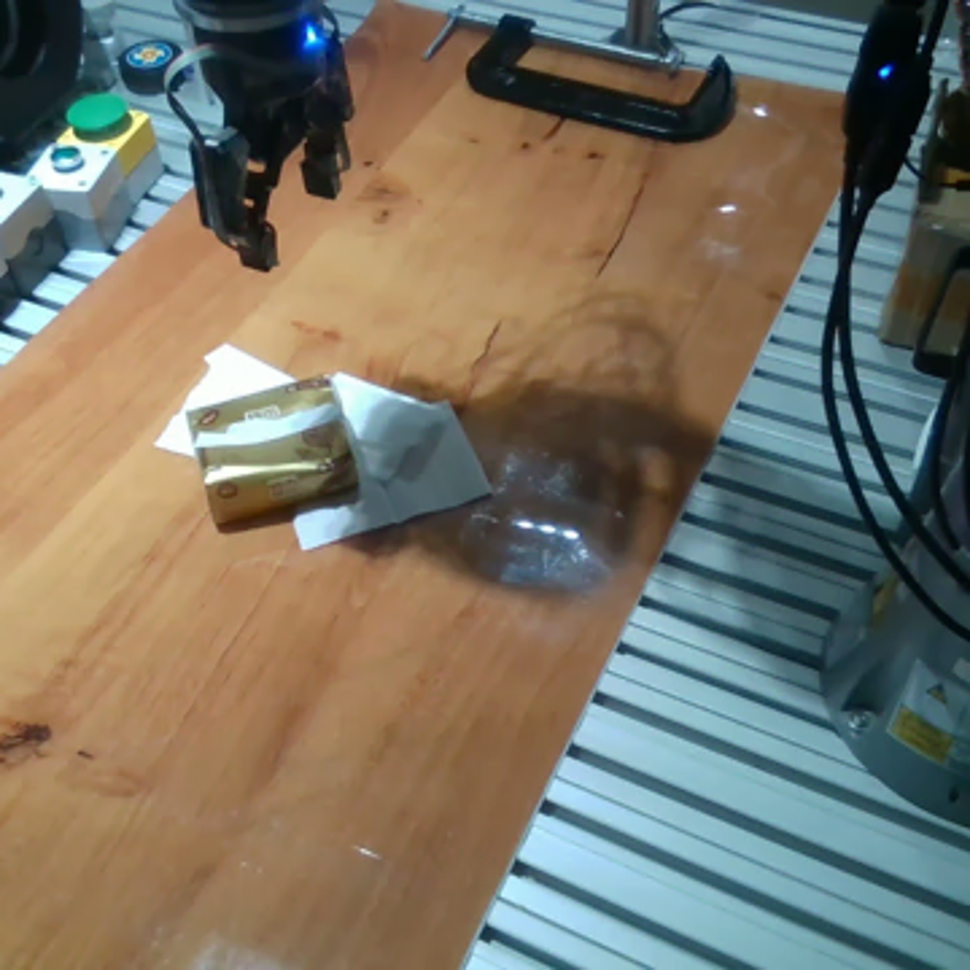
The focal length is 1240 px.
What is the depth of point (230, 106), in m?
0.740
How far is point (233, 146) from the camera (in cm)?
72.9
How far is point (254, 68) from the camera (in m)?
0.716
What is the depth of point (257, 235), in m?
0.792
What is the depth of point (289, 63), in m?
0.719
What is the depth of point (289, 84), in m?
0.729
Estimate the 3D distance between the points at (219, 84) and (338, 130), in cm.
11.8
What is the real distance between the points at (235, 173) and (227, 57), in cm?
6.5
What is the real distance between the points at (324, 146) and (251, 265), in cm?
10.3
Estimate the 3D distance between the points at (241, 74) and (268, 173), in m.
0.066
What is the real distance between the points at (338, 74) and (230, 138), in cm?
11.2
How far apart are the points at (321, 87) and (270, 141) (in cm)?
8.5
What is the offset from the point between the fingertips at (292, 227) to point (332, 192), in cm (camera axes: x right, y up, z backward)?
2.5, 2.9, -2.1
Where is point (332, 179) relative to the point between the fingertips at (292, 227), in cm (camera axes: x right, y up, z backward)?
2.6, 3.6, -1.2
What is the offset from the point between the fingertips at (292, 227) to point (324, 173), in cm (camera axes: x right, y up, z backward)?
2.1, 4.0, -1.2
